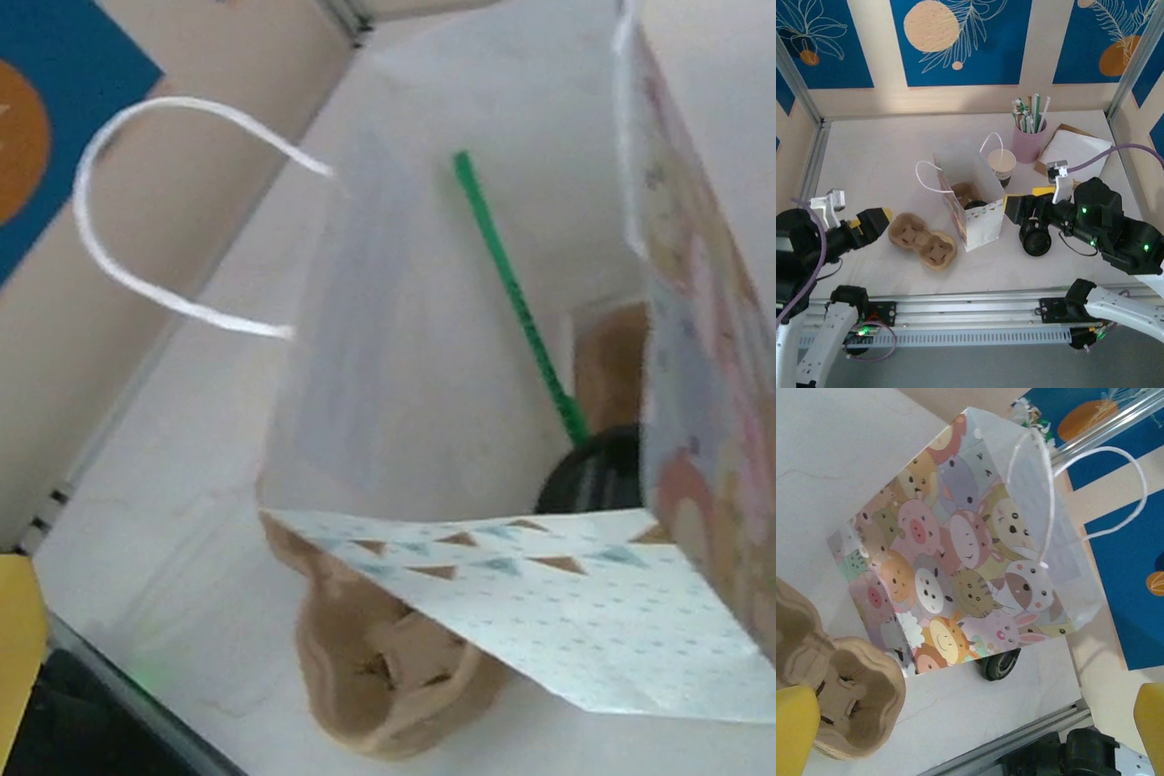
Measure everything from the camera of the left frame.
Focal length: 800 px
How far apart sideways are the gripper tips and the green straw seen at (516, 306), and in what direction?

Right 4.3 cm

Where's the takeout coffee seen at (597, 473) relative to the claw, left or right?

Right

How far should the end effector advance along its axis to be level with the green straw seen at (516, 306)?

About 29.4 cm

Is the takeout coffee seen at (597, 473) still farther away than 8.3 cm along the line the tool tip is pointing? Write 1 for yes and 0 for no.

1

